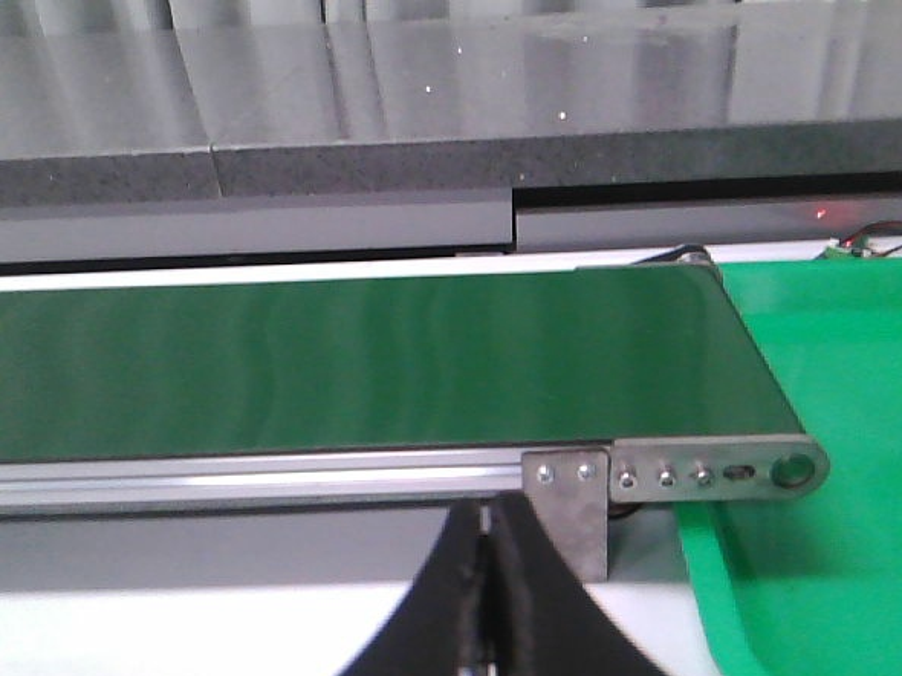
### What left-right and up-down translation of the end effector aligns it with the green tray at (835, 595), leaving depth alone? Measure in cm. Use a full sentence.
Lining up the fingers on the green tray at (835, 595) means moving them 13.6 cm to the right and 12.7 cm down.

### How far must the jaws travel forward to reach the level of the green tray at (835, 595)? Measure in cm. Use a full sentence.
Along where the gripper points, the separation between its tips and the green tray at (835, 595) is 15.2 cm.

